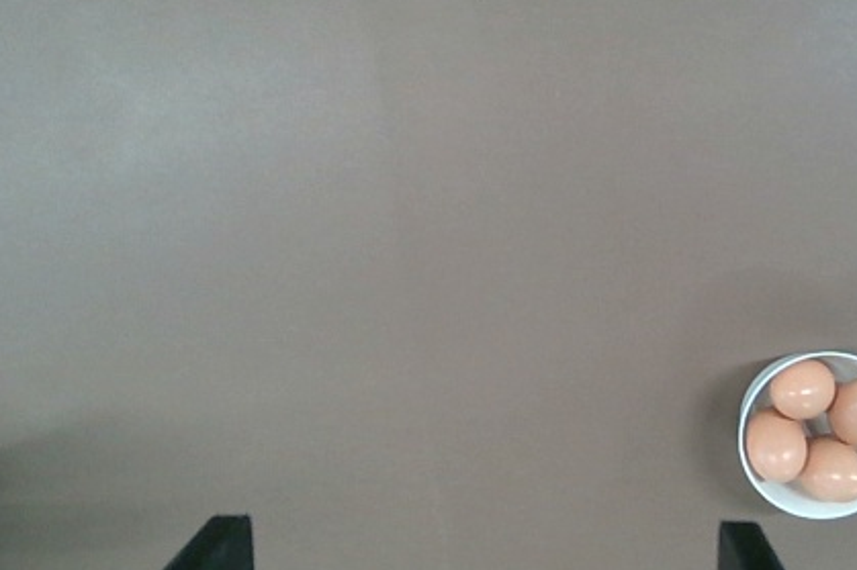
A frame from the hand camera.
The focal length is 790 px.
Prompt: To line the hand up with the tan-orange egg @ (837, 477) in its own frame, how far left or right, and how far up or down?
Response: 20.9 centimeters to the right, 13.3 centimeters down

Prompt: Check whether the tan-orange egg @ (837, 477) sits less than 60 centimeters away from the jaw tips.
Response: Yes

